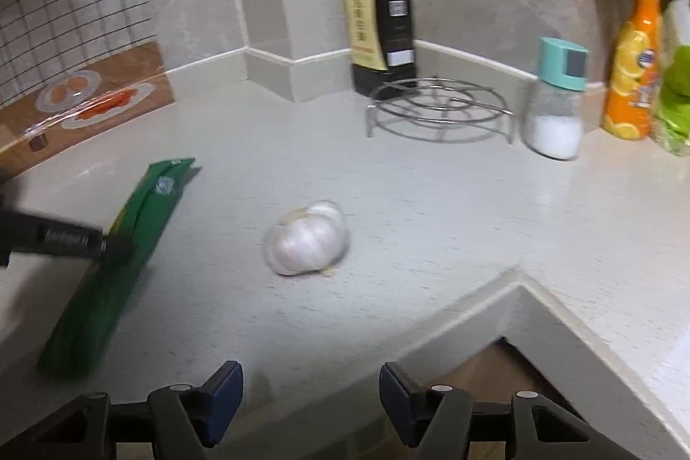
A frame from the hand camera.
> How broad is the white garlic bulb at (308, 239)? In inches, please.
1.6 in
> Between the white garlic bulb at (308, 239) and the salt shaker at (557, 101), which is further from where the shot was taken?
The salt shaker
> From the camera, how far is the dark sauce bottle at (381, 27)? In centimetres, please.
39.3 cm
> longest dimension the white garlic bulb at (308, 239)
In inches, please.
2.2 in
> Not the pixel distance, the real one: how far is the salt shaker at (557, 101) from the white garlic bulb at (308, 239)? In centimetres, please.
28.6 cm
